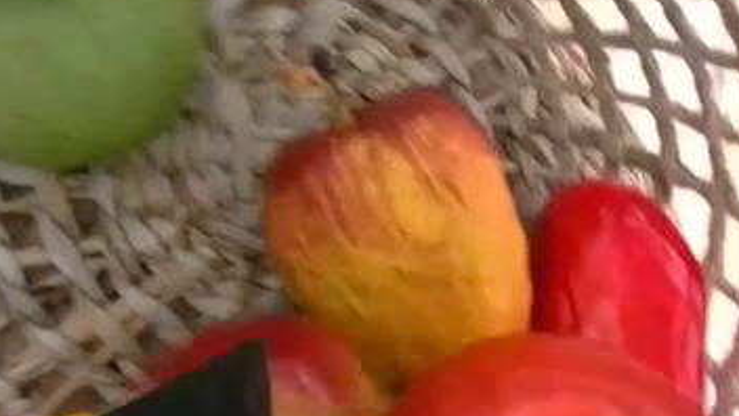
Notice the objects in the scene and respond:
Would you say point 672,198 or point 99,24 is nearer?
point 99,24

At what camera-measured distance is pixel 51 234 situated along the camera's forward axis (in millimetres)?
221

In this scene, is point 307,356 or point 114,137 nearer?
point 307,356

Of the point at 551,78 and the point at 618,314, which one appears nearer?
the point at 618,314

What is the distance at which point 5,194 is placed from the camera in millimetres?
221

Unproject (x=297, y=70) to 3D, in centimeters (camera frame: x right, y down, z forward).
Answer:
(-2.4, -4.7, 24.5)

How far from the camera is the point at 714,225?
223 millimetres

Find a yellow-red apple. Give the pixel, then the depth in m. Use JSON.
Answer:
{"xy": [399, 227], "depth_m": 0.172}

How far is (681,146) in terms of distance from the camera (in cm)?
23.4

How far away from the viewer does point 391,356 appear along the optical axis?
17.7cm

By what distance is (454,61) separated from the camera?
26.1 centimetres

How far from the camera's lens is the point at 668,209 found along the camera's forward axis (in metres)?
0.240

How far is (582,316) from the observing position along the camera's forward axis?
0.186 meters

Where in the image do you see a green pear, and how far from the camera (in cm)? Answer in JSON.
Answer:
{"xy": [30, 5], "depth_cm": 17.0}

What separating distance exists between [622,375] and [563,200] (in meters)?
0.072

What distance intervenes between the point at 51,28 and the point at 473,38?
148 mm

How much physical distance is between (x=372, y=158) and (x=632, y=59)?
12.1 cm

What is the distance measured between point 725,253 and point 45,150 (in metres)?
0.210

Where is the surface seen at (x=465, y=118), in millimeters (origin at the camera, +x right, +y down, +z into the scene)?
(26, -24, 183)
